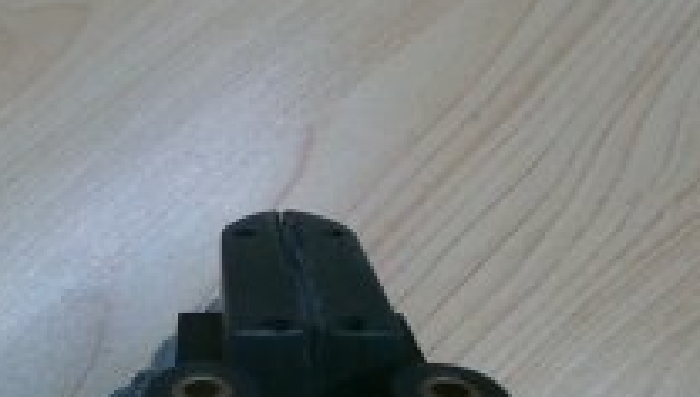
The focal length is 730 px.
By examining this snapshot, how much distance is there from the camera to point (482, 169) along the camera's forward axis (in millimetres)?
188

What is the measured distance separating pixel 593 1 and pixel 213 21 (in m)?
0.11

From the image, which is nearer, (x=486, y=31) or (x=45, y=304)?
(x=45, y=304)

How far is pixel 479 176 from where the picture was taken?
0.19 m

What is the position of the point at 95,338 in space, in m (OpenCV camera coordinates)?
(-0.051, 0.028, 0.140)

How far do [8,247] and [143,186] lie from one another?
1.27 inches

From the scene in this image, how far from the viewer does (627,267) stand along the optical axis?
18.7 centimetres

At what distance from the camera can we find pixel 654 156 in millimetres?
206

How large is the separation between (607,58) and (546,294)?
0.08m

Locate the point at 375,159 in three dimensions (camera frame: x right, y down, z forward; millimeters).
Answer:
(5, -9, 180)

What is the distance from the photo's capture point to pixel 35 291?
141mm

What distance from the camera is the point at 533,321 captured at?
0.17m

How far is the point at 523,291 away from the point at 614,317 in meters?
0.02

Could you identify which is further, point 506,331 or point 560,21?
point 560,21

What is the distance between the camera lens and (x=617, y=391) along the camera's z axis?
0.17 m

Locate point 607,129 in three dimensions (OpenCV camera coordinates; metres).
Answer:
(0.065, -0.018, 0.206)

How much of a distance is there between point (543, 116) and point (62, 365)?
0.14 m

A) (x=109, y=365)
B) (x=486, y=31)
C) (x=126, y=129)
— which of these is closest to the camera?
(x=109, y=365)

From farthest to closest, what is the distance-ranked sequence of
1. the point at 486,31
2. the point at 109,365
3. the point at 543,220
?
the point at 486,31 > the point at 543,220 > the point at 109,365

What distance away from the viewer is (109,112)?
0.17 metres

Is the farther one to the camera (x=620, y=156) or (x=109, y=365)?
(x=620, y=156)

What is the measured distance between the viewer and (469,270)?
0.570 feet

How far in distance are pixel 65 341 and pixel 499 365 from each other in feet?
0.30
